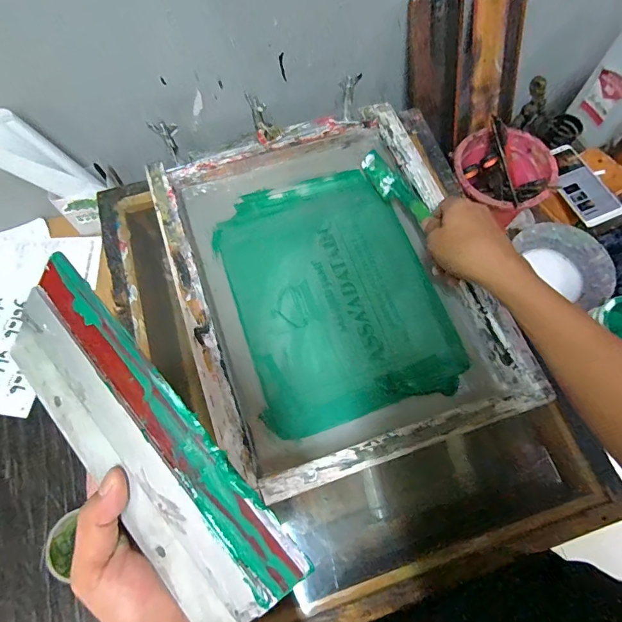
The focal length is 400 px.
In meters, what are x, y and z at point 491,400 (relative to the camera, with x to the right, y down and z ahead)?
(0.192, 0.095, 0.421)

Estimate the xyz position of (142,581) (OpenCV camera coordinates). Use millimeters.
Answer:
(-100, 161, 236)

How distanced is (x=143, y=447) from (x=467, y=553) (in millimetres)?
366

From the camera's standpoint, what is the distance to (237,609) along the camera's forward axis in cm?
21.4

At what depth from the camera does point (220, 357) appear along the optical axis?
17.25 inches

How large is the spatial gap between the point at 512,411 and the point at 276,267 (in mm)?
323

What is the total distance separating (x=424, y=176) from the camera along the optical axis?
526 millimetres

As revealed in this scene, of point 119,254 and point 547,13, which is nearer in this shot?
point 119,254

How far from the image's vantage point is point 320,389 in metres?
0.462

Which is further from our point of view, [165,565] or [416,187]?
[416,187]

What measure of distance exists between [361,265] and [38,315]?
0.360 meters

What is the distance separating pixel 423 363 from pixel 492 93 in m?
0.506

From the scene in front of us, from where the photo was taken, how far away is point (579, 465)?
436 millimetres

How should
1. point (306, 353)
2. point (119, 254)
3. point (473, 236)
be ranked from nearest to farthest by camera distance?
1. point (473, 236)
2. point (306, 353)
3. point (119, 254)

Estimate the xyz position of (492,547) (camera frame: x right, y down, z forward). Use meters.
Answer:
(0.191, 0.249, 0.415)

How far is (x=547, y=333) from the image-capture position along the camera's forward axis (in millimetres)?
346

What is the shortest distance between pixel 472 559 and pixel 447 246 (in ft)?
1.076

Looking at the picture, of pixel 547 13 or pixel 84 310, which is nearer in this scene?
pixel 84 310

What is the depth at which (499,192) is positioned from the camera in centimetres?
61.4

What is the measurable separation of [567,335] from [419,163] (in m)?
0.306

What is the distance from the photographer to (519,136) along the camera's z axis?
2.079 feet

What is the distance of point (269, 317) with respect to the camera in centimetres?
49.2

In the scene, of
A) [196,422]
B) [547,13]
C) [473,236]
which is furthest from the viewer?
[547,13]
